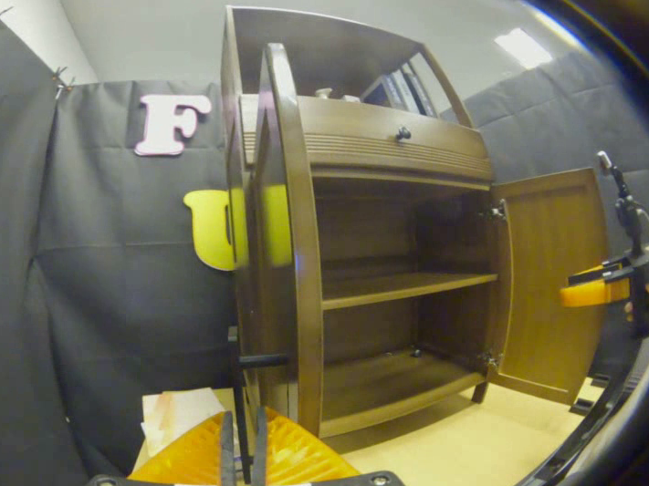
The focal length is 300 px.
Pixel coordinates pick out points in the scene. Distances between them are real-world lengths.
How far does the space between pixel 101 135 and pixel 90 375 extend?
3.068 ft

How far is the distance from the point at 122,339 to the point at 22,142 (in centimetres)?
82.4

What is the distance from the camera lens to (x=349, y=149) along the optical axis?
43.1cm

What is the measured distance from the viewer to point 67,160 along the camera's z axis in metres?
0.65

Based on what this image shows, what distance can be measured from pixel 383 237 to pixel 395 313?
25.9cm

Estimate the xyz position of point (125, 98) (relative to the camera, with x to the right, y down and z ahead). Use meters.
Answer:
(-0.695, -0.670, 0.799)

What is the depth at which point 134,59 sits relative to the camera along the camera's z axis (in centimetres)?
121.5

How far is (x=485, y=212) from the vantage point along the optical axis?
0.60 m

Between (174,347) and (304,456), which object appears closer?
(304,456)

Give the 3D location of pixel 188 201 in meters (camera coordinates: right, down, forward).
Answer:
(-0.437, -0.165, 0.875)

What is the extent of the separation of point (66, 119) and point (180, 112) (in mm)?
456

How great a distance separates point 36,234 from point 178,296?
53.2cm

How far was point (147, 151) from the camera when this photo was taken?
2.765ft

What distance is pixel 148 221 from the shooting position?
0.79 meters

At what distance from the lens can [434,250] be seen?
2.569 feet

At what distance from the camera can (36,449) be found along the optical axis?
0.28 meters

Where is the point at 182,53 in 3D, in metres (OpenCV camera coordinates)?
(-0.751, -1.400, 1.313)

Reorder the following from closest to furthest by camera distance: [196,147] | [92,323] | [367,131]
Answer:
1. [367,131]
2. [92,323]
3. [196,147]

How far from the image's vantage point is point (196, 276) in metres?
0.83

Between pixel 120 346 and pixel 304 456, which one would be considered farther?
pixel 120 346

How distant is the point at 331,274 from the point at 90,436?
3.344ft

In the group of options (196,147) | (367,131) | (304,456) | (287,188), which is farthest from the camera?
(196,147)

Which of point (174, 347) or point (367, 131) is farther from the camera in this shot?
point (174, 347)
